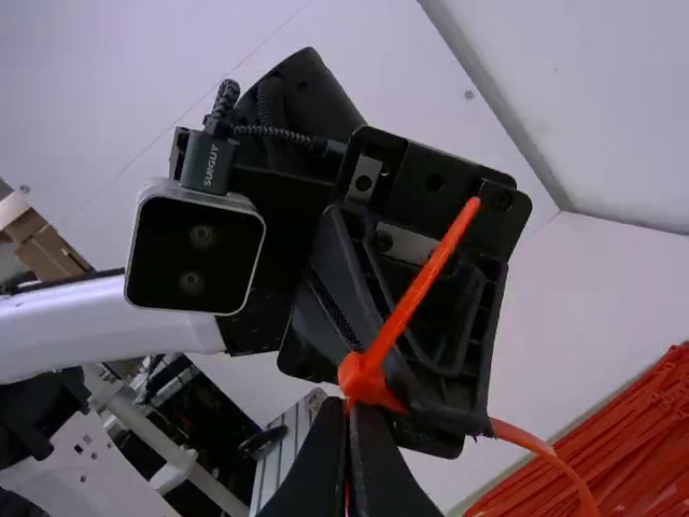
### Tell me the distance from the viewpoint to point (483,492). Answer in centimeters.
47.3

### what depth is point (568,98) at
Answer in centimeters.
63.2

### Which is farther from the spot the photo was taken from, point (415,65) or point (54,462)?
point (415,65)

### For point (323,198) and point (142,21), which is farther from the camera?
point (142,21)

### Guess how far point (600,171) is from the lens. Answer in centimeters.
68.9

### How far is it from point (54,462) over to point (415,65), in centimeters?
75.7

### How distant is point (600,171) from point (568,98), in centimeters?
13.9

